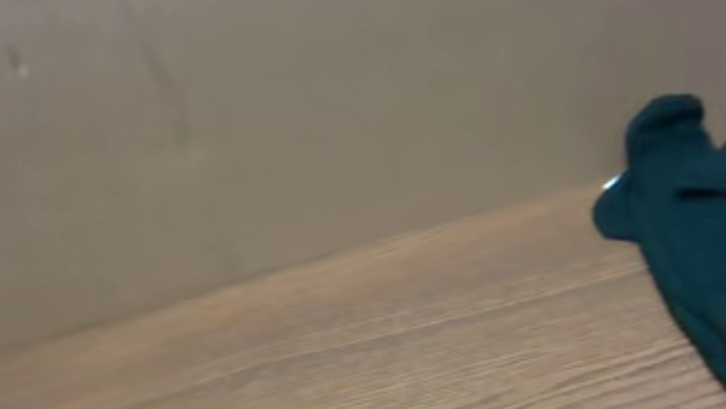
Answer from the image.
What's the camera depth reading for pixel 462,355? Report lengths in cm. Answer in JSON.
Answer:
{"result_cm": 44.0}
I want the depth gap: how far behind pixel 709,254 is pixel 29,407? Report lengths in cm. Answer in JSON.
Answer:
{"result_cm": 11.4}
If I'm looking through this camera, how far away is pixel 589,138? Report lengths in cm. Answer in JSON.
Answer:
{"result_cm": 61.7}
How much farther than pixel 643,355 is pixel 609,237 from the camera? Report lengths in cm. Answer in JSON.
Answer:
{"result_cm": 13.3}
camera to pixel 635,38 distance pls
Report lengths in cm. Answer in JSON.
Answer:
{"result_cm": 58.7}
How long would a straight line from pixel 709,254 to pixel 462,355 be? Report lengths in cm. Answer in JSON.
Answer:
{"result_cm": 15.5}
